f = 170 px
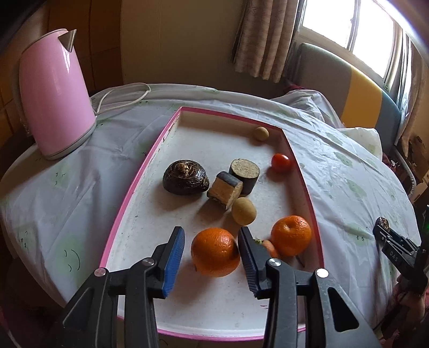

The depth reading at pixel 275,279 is 64 mm.
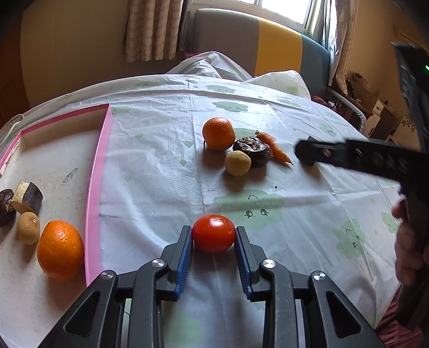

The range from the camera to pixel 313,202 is 163 mm.
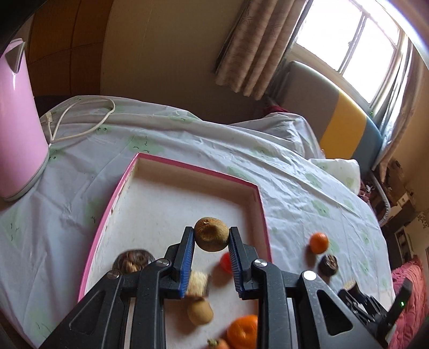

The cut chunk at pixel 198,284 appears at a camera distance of 128 mm.
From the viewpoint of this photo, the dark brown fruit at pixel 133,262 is 124 mm away.
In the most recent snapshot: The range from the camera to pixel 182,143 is 293 mm.
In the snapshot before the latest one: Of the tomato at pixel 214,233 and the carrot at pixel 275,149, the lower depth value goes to the tomato.
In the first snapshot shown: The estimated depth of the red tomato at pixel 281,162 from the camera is 213 mm.
